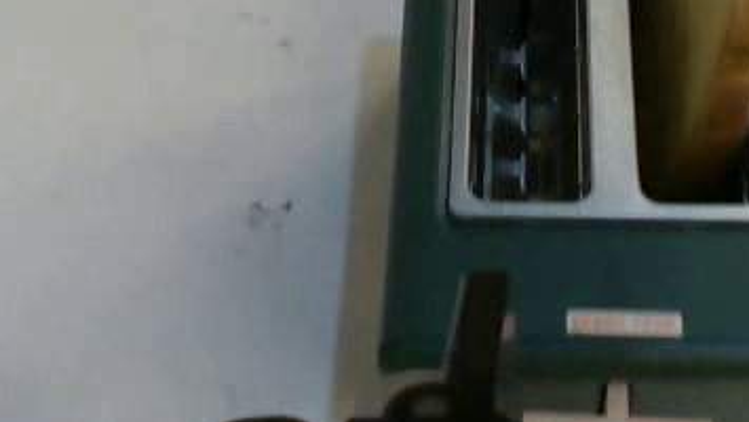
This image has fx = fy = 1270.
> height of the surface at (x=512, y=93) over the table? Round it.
about 7cm
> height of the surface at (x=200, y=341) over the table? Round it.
about 0cm
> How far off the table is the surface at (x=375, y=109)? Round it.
about 0cm
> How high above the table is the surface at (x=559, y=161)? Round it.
about 8cm
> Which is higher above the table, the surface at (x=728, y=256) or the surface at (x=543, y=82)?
the surface at (x=728, y=256)
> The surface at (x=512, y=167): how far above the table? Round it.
about 8cm
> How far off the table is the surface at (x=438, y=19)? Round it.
about 16cm
